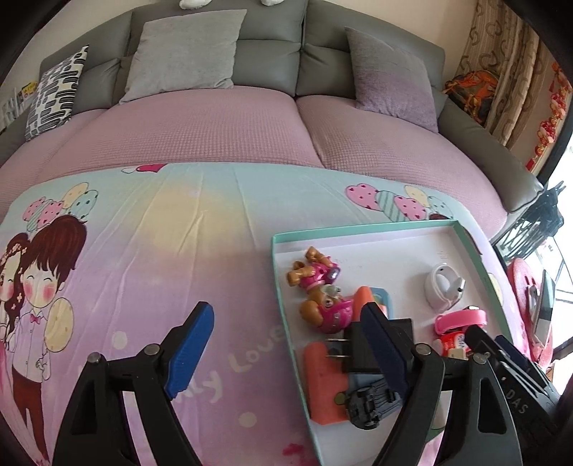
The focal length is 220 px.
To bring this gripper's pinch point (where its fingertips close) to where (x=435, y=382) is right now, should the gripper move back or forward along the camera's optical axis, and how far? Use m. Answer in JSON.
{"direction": "back", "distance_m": 0.083}

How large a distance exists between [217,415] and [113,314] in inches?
5.24

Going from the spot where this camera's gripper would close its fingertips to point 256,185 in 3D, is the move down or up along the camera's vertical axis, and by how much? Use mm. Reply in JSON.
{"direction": "up", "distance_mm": 115}

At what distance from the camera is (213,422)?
0.415ft

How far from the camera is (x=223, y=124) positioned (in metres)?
0.390

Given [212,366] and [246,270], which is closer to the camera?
[212,366]

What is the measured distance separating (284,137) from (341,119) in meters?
0.221

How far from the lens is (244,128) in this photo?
1.287 feet

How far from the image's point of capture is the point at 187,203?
0.807 ft

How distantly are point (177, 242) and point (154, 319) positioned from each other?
8.6cm

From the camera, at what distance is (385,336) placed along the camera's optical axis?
0.078m

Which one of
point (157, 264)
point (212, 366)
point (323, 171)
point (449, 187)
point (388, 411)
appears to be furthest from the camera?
point (449, 187)

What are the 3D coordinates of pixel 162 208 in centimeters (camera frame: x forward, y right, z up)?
(23.5, -15.0, 4.7)

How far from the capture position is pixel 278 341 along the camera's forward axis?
17.5 cm

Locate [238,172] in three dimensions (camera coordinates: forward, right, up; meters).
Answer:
(0.293, -0.067, 0.105)

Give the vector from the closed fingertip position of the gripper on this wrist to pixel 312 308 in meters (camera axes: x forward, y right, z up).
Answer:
(0.031, 0.021, -0.012)

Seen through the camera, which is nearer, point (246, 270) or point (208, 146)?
point (246, 270)

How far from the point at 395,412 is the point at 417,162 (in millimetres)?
503

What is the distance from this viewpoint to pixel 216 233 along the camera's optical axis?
22.7 cm

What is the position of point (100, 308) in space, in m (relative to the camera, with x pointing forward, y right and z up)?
(0.155, -0.184, -0.061)

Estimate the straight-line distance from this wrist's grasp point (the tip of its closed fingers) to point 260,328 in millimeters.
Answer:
64

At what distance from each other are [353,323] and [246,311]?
9.3 centimetres

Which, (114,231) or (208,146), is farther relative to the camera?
(208,146)

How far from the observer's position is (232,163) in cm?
31.0

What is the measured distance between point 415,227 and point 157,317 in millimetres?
310

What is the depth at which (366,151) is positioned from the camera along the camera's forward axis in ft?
1.367

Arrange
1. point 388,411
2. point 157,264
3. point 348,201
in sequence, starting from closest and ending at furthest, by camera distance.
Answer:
1. point 388,411
2. point 157,264
3. point 348,201
